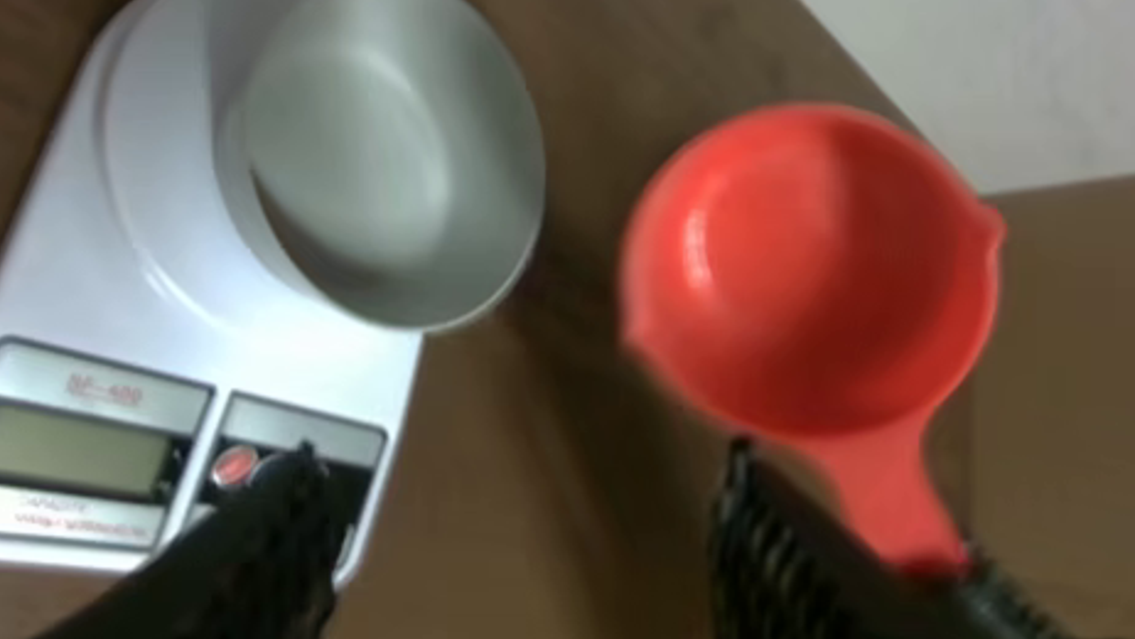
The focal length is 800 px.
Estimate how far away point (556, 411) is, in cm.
41.5
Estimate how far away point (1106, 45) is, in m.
0.653
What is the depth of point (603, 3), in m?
0.474
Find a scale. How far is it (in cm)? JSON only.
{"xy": [151, 367], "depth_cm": 25.7}
